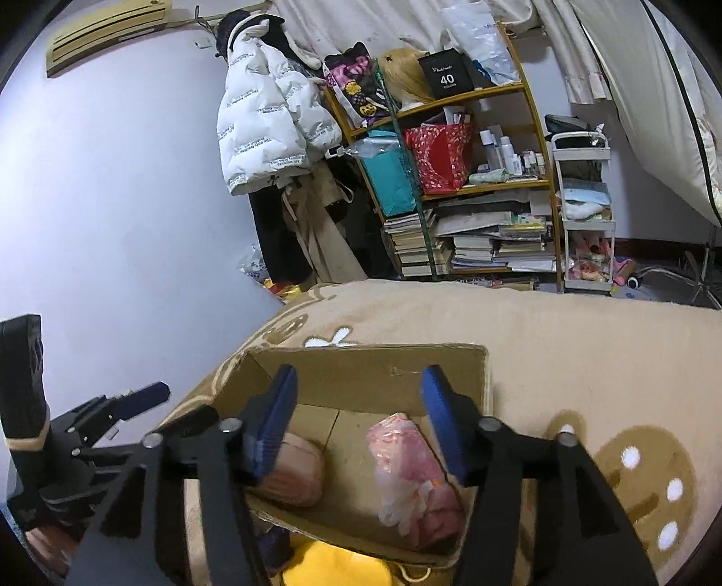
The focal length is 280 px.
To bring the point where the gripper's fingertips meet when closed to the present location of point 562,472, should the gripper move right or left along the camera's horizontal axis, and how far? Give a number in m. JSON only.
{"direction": "right", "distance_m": 0.054}

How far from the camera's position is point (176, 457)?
6.3 centimetres

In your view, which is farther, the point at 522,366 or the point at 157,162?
the point at 157,162

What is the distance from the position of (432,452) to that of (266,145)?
900 millimetres

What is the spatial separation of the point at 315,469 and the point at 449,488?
4.96 inches

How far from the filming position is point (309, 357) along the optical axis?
251mm

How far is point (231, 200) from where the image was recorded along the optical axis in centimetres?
117.8

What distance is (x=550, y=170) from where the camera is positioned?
642 millimetres

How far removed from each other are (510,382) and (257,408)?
264mm

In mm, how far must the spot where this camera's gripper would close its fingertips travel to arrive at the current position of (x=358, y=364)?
106

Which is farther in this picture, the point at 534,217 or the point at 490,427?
the point at 534,217

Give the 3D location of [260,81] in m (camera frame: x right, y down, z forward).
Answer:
(-0.346, -0.762, 0.704)

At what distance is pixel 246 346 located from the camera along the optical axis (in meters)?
0.569

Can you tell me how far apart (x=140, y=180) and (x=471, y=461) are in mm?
1384

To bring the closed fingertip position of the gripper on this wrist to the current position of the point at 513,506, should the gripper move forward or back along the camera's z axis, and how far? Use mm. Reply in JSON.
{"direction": "back", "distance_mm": 85}

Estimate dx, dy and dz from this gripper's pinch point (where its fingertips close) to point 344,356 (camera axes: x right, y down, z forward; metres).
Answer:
(-0.014, 0.011, 0.104)

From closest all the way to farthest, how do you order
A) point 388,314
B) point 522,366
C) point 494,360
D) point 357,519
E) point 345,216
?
point 357,519 < point 522,366 < point 494,360 < point 388,314 < point 345,216

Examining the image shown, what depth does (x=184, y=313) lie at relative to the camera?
107.4cm

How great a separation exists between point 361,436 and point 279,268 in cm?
99.5

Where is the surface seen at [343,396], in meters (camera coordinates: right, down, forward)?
(-0.017, 0.103, 0.282)

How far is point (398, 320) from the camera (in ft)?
1.407

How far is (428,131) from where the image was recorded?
0.785 meters

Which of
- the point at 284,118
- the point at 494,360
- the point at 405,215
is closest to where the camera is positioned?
the point at 494,360

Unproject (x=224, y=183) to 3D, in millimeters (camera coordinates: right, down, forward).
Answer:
(-651, -556, 1140)

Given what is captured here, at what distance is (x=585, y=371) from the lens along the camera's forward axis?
8.50 inches

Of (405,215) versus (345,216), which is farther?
(345,216)

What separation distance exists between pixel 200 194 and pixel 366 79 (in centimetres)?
87.4
